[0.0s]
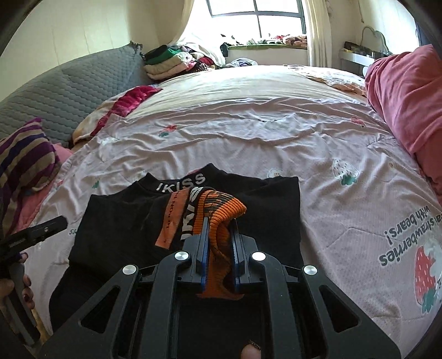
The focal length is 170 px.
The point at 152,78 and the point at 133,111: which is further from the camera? the point at 152,78
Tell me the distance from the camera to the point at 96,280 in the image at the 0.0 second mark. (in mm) about 168 millimetres
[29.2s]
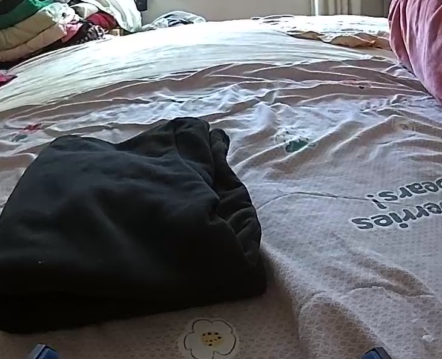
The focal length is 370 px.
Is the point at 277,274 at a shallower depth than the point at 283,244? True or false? true
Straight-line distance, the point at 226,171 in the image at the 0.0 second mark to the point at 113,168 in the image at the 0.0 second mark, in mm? about 321 millimetres
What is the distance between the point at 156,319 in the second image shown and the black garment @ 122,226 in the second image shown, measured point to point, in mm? about 63 millimetres
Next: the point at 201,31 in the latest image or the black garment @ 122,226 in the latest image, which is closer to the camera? the black garment @ 122,226 in the latest image
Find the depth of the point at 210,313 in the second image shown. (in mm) about 215 millimetres
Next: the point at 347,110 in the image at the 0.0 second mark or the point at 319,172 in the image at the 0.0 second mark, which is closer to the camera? the point at 319,172 in the image at the 0.0 second mark
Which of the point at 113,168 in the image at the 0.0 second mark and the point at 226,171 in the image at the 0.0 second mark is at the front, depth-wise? the point at 226,171 in the image at the 0.0 second mark
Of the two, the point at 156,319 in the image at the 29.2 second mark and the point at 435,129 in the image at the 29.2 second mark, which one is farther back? the point at 435,129 in the image at the 29.2 second mark
